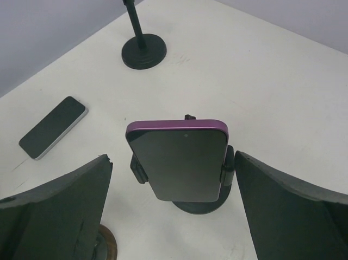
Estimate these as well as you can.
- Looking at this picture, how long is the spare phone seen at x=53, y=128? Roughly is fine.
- 144 millimetres or so.
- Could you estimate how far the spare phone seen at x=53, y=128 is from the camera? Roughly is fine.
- I'd estimate 439 millimetres.
